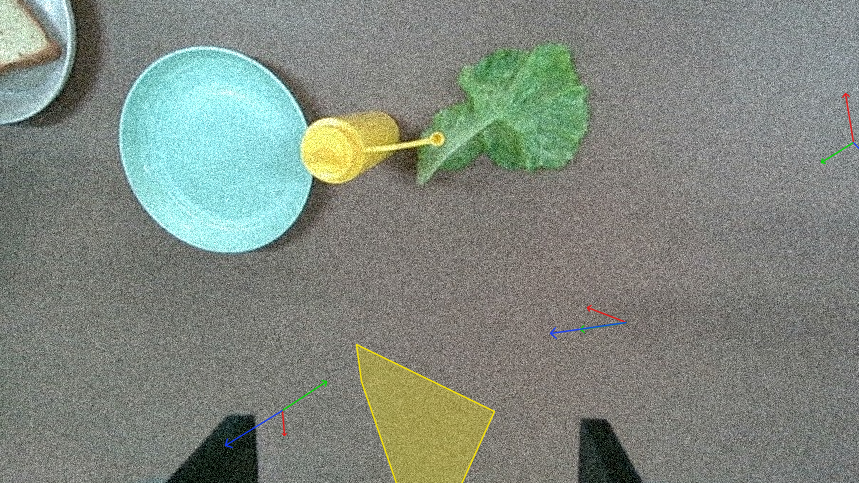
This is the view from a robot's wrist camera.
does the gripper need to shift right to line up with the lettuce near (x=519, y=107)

Yes

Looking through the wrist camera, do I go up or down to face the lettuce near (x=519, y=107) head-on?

Up

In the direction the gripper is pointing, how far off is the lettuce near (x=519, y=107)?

Approximately 13.5 in

